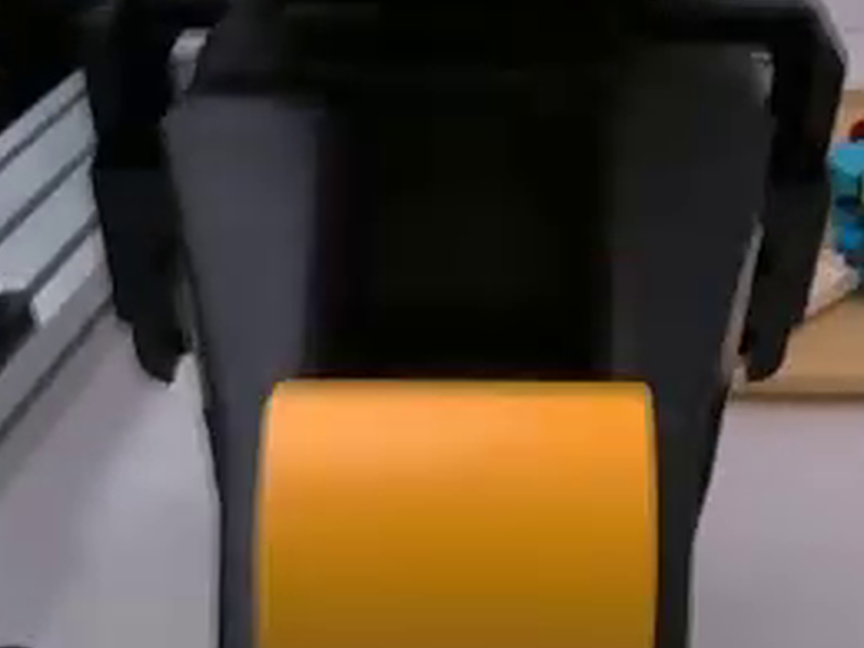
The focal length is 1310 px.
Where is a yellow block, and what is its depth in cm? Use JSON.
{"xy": [453, 553], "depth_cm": 10.6}
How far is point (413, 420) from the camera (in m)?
0.110
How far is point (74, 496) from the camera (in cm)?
49.2
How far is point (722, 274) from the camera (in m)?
0.149
